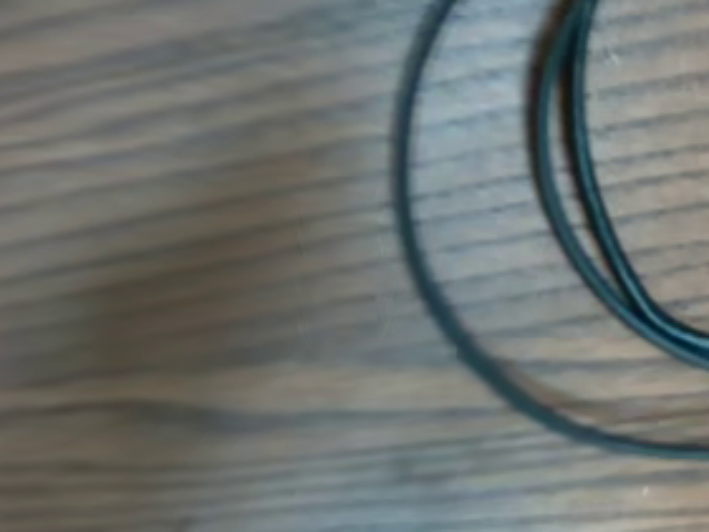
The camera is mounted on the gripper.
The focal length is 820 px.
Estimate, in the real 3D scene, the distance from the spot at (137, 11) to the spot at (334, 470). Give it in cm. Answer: 11.3
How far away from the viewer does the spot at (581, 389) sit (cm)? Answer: 19.8
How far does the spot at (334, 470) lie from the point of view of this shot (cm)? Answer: 20.0
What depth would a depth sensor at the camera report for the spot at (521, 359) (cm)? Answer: 19.7
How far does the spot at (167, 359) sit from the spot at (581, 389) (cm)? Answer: 10.0
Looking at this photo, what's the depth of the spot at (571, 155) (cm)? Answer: 19.1
